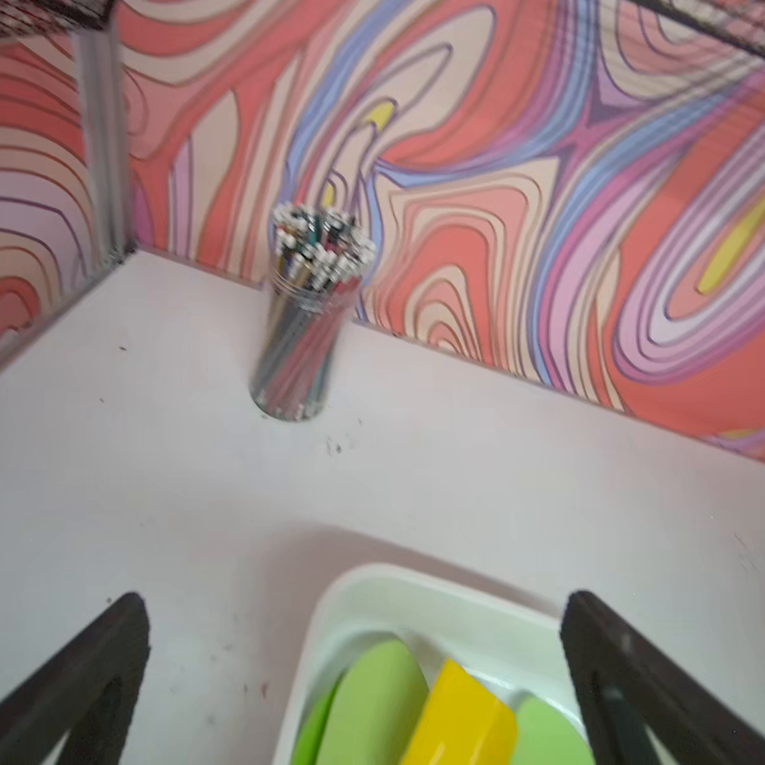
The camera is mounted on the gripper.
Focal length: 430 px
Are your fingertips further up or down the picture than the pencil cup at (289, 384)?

Down.

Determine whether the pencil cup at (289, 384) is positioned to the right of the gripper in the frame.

Nope.

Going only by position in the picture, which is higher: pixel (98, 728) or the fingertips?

The fingertips.

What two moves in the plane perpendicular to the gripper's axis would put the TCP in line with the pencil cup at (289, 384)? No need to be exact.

6 cm left, then 10 cm down.

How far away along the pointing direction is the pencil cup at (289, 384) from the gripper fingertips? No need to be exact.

29 cm.

